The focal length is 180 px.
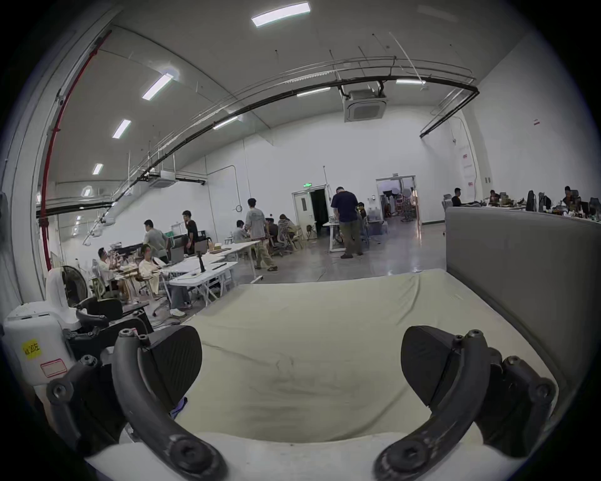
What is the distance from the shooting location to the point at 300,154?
696.2cm

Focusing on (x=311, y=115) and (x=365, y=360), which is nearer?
(x=365, y=360)

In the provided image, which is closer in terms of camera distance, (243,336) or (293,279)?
(243,336)

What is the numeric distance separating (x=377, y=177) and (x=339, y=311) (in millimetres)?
6734

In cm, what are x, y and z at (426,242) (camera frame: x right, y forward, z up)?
(325.4, 384.0, -5.6)

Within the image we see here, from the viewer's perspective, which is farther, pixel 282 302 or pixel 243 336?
pixel 282 302

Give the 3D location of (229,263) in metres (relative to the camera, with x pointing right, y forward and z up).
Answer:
(-0.721, 1.711, -0.236)

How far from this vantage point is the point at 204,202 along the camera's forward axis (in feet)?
28.230

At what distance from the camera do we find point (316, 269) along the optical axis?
11.400 ft

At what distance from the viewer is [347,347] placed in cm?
68.2

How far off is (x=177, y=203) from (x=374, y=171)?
1095.1cm

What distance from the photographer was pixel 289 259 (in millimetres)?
4731

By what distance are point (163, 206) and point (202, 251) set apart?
9.946 meters

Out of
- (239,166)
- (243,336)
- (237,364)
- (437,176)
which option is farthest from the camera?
(239,166)

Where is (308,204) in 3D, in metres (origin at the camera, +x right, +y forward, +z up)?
(0.350, 7.300, 1.499)

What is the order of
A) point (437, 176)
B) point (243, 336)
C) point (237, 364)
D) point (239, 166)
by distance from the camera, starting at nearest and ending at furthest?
point (237, 364)
point (243, 336)
point (437, 176)
point (239, 166)

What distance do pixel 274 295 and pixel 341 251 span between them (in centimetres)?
342.3

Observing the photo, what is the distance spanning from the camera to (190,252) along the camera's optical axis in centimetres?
287.3

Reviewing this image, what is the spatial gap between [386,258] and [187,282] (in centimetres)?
342.2

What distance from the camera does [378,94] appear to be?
2682 mm

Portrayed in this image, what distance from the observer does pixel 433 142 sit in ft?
17.565

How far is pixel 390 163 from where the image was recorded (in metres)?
6.106

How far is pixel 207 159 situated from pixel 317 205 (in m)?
6.519
